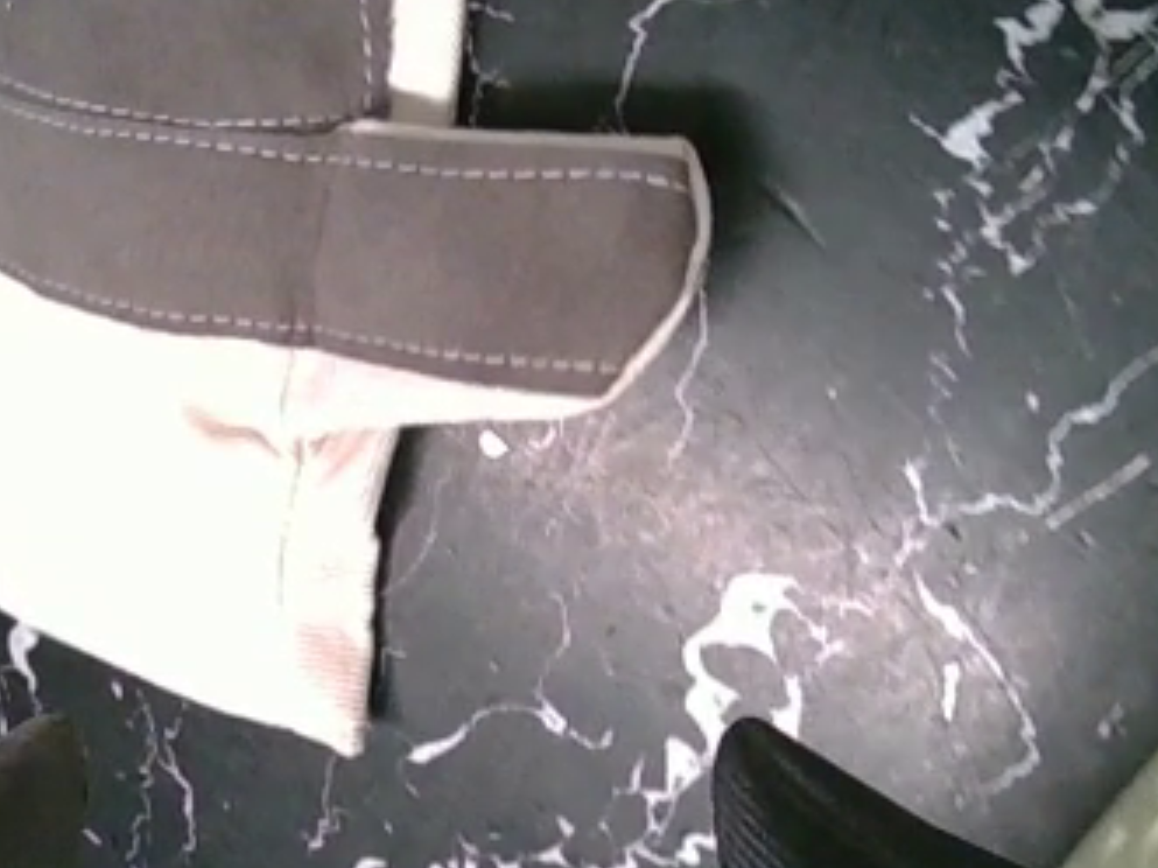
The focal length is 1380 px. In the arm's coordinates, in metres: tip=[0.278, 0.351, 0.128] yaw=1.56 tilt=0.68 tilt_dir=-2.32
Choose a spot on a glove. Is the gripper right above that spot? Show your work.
Glove: at (197, 250)
Going straight down, the gripper lands at: (733, 456)
Offset right in the picture ≈ -0.096 m
Offset up in the picture ≈ 0.028 m
Picture right, in the arm's axes = (cos(yaw), sin(yaw)) = (cos(1.56), sin(1.56)) = (0.011, 1.000)
Picture up, in the arm's axes = (-sin(yaw), cos(yaw)) = (-1.000, 0.011)
Move = offset right × picture right + offset up × picture up = -0.096 × (0.011, 1.000) + 0.028 × (-1.000, 0.011) = (-0.029, -0.096) m
Target = tip + move = (0.278, 0.351) + (-0.029, -0.096) = (0.249, 0.255) m
Distance to move = √((-0.029)² + (-0.096)²) = 0.100 m
Lined up (within 0.02 m)? 0.100 ≥ 0.02, so no
